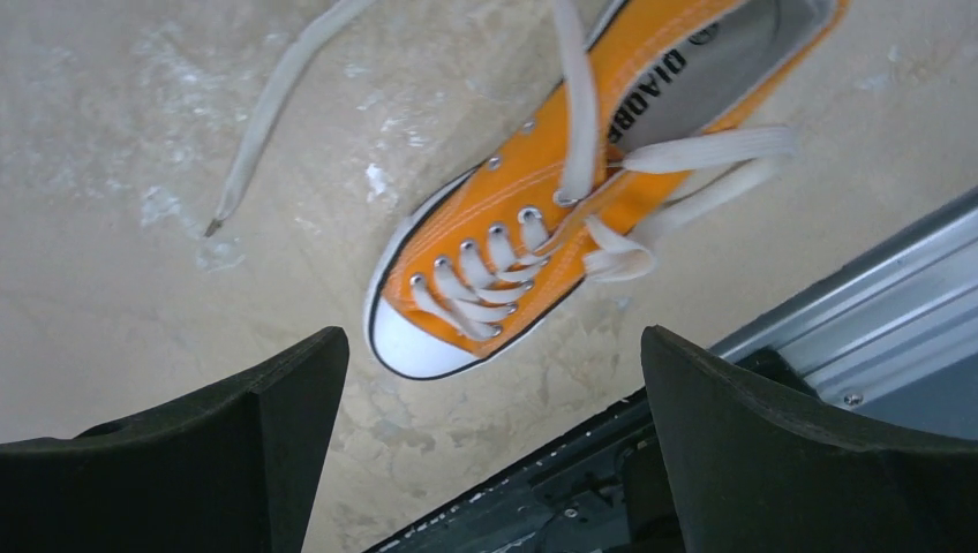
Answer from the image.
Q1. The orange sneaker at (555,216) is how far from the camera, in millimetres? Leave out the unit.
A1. 189

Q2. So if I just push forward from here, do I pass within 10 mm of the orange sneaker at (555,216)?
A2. Nope

